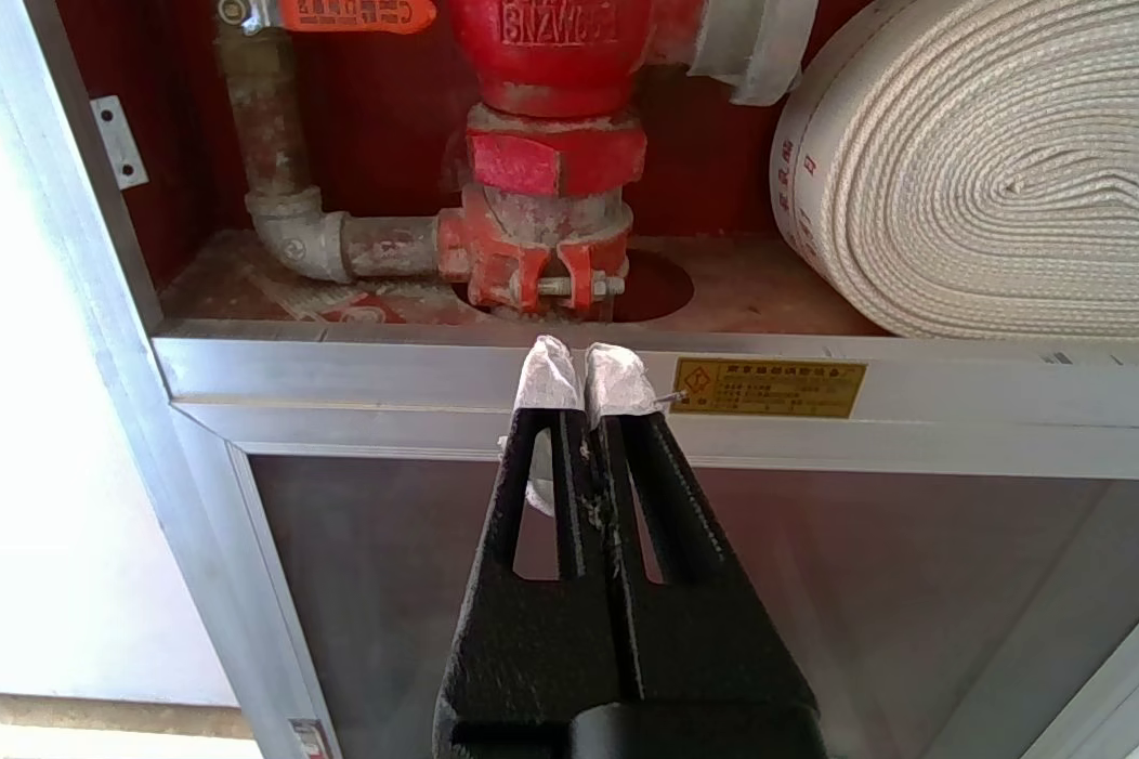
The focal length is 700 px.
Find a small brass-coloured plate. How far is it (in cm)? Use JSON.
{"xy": [775, 388], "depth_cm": 35.3}
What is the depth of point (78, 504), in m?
0.76
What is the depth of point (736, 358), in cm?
34.4
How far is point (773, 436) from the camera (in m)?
0.37
